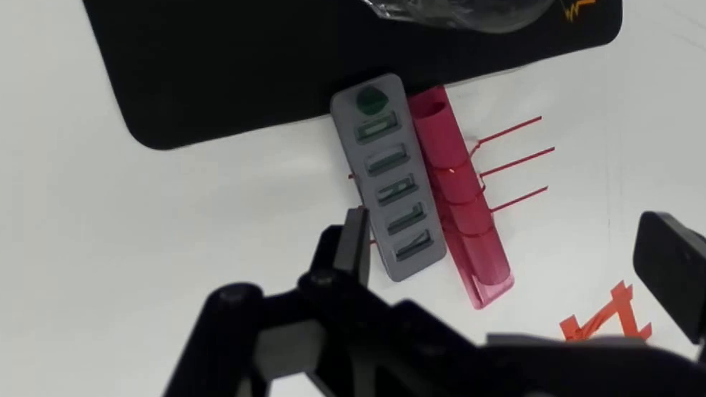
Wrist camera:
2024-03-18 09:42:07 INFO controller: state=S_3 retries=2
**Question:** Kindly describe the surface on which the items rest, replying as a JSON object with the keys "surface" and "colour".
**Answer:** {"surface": "flat, smooth tabletop-like surface", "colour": "white"}

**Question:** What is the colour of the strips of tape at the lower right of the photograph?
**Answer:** Orange-red

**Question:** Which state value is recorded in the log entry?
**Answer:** S_3

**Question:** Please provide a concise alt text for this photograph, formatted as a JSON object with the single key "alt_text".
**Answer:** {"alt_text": "A grey slotted object and a pink rolled item lie side by side on a white surface, below a black mat and near a black gripper."}

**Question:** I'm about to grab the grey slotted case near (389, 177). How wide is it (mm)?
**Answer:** Somewhere near 50 millimetres.

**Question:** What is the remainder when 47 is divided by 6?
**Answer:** The remainder is 5.

